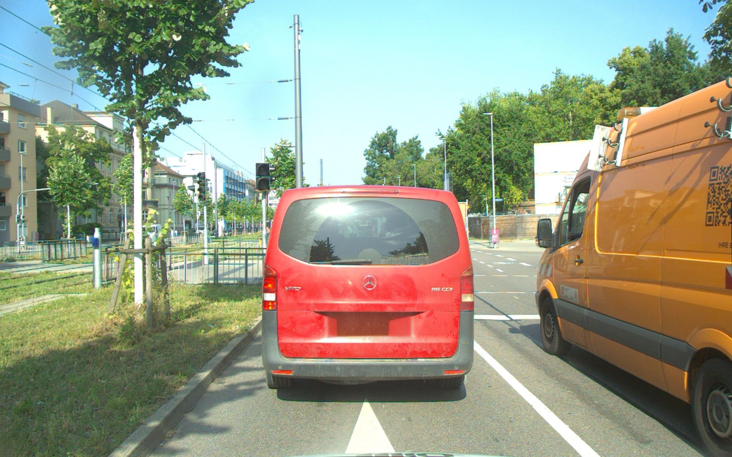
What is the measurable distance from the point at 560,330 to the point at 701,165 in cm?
342

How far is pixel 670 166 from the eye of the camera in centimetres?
496

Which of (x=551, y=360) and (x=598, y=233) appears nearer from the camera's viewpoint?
(x=598, y=233)

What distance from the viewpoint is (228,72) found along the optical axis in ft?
29.3

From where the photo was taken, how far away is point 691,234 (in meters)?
4.54

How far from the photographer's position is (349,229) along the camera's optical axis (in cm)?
490

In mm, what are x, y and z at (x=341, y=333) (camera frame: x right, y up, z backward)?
(-246, -836, -4987)

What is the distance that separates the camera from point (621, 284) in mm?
5651

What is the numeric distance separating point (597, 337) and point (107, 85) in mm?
6832

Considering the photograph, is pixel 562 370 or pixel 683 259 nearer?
pixel 683 259

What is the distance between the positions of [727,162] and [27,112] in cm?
7551

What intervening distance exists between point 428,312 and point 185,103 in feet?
16.1

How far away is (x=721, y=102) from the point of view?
4.37 m

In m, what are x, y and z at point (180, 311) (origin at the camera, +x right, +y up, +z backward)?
(-3.21, -1.39, -10.33)

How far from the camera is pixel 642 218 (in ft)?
17.4

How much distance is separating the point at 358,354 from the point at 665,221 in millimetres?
2673

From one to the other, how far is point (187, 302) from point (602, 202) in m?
7.84

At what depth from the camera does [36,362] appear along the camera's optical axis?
21.5ft

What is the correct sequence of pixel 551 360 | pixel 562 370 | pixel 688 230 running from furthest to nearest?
pixel 551 360, pixel 562 370, pixel 688 230

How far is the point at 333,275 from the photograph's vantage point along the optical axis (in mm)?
4942

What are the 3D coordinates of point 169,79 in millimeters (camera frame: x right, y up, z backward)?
(-2685, 1827, -8138)

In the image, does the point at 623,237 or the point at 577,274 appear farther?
the point at 577,274

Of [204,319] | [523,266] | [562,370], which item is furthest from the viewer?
[523,266]
